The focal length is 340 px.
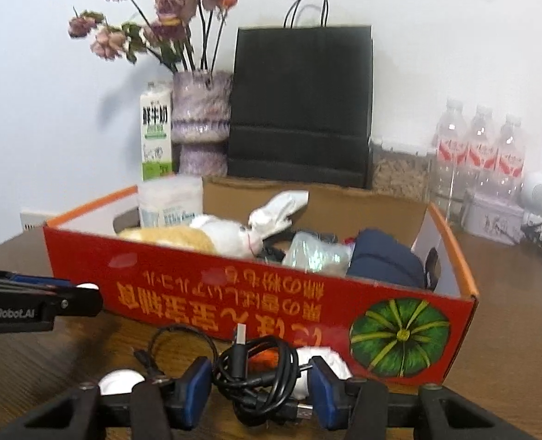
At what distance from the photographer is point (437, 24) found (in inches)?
21.40

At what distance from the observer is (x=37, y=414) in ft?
0.193

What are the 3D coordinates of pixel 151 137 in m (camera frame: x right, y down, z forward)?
(-0.256, -0.187, 0.709)

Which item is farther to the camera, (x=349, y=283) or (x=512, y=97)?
(x=512, y=97)

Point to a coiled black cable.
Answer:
(259, 379)

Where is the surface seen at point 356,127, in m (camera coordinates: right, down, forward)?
(0.142, -0.158, 0.555)

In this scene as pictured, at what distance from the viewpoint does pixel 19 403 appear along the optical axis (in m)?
0.150

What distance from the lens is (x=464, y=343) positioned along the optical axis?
0.765 feet

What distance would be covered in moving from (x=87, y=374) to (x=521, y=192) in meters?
0.714

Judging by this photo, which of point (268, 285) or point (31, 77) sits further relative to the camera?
point (31, 77)

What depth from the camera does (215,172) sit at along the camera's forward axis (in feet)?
2.272

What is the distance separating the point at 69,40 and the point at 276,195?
923 millimetres

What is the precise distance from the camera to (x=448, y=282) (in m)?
0.214

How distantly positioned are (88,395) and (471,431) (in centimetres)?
9.5

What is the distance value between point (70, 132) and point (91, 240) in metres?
0.895

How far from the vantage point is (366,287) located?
0.176 metres

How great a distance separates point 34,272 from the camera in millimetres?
319

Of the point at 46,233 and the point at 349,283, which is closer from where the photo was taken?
the point at 349,283
